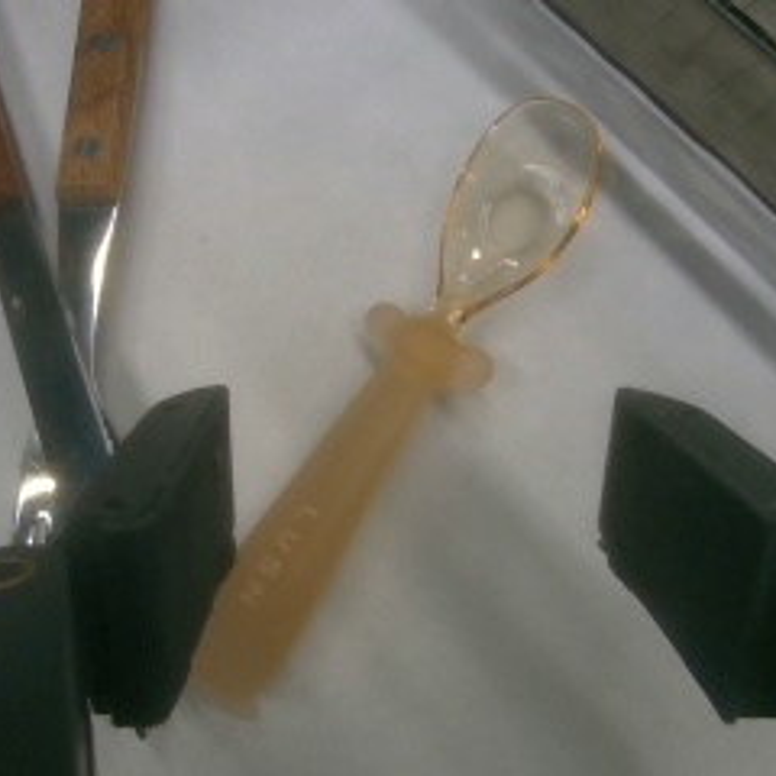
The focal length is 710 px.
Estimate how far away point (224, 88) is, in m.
0.162
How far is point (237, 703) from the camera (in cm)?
11.8
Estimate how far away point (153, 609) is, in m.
0.068
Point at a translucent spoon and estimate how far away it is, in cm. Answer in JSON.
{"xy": [528, 176], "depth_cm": 15.3}
